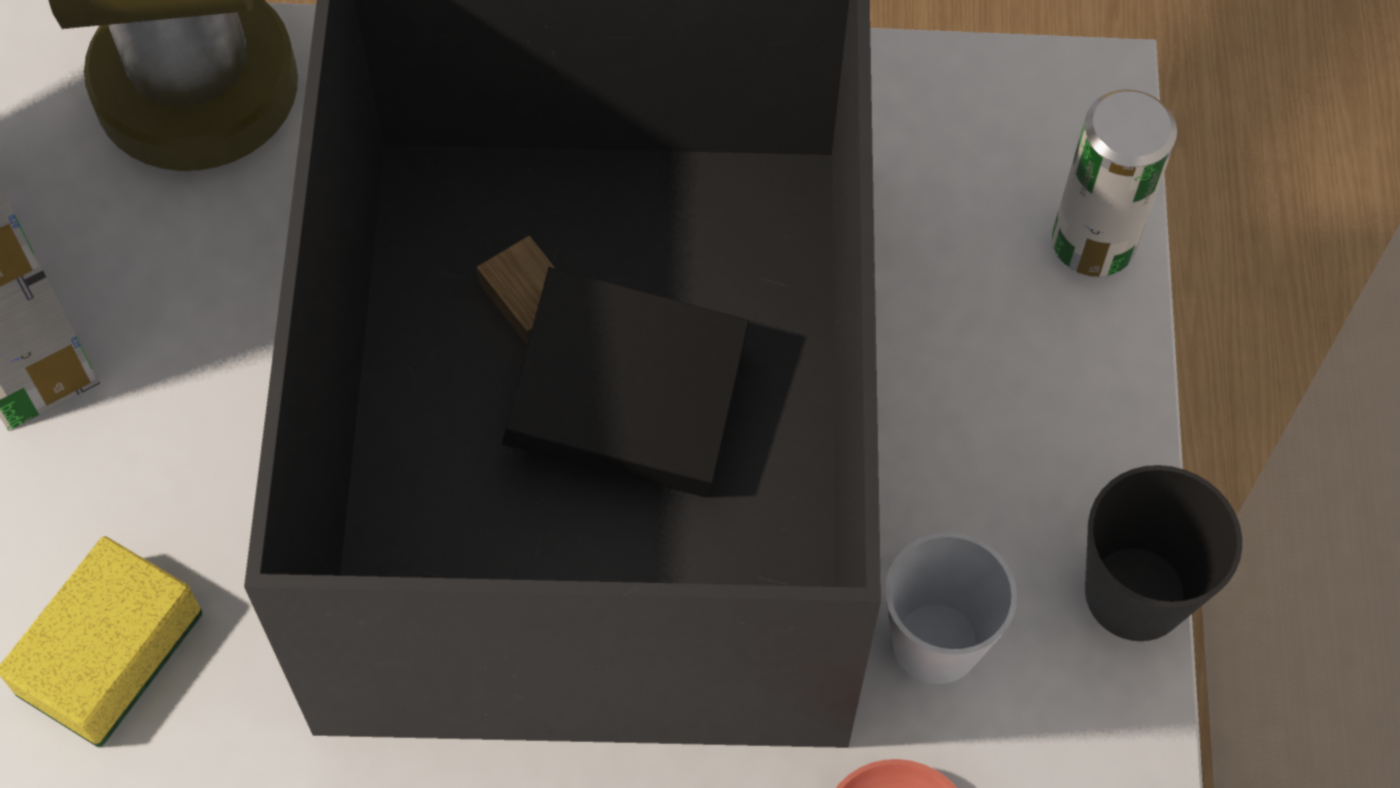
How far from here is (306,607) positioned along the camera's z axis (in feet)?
3.461

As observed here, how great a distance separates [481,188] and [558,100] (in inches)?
3.14

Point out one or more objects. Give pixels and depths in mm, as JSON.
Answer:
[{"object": "block", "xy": [516, 283], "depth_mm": 1337}, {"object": "sponge", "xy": [101, 641], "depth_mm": 1211}]

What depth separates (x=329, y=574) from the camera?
1233 mm

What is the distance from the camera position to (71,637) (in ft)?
3.975

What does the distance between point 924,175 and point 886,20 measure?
1256 mm

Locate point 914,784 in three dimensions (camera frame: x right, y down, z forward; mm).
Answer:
(118, 215, 1210)

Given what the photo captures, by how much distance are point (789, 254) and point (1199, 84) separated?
1.349 meters

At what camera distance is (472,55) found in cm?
131.8

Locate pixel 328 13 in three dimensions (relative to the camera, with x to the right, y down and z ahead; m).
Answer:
(-0.201, -0.206, 1.189)

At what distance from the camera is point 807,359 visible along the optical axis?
4.389 ft

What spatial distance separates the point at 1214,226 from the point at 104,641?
1606 millimetres

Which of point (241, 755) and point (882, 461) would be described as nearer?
point (241, 755)

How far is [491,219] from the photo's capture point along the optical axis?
1.381 metres

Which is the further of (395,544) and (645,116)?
(645,116)

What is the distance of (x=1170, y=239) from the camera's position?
8.147ft

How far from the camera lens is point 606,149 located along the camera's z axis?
1.405 metres
